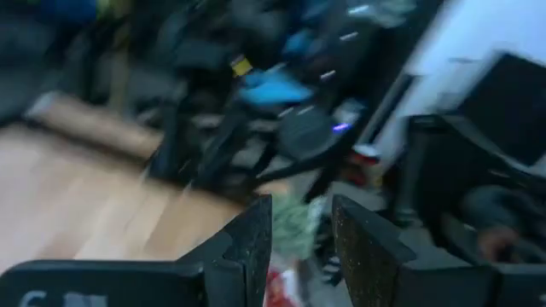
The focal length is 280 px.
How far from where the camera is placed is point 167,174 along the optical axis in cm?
67.1

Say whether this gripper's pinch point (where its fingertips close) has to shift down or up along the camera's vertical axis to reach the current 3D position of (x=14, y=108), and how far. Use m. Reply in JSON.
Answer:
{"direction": "up", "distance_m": 0.125}

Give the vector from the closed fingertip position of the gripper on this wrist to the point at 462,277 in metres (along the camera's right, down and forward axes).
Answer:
(0.018, -0.001, -0.069)

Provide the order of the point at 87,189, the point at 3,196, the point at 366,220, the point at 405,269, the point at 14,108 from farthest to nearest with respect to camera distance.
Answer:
the point at 14,108 > the point at 87,189 > the point at 3,196 > the point at 366,220 > the point at 405,269

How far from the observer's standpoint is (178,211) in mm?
600

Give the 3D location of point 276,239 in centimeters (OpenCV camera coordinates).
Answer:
(0.3, 16.8, 56.1)

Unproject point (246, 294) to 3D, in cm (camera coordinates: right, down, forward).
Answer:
(-0.6, 3.1, 6.2)

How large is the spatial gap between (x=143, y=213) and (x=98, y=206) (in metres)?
0.081

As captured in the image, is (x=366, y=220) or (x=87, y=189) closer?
(x=366, y=220)

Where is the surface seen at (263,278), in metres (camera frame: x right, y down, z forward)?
(-0.004, 0.037, 0.083)

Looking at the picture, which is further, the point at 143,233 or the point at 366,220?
the point at 143,233

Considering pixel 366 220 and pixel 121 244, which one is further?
pixel 121 244

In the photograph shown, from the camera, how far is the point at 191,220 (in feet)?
1.963

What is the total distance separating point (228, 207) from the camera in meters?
0.678

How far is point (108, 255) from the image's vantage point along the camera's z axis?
464 millimetres

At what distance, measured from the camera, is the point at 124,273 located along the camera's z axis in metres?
0.035

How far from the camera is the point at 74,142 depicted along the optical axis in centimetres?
62.4

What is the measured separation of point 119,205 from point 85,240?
9.3 centimetres

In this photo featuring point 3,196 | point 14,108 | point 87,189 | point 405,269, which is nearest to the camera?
point 405,269

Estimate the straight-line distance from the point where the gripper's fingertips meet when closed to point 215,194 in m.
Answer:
0.609

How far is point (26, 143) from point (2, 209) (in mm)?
179

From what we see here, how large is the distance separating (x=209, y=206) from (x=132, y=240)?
18.6 centimetres

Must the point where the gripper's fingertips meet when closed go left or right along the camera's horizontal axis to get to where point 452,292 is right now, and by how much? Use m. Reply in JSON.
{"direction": "right", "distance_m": 0.018}

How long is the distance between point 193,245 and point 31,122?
18.32 inches

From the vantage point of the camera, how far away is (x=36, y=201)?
0.480 m

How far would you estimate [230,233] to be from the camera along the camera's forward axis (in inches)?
2.84
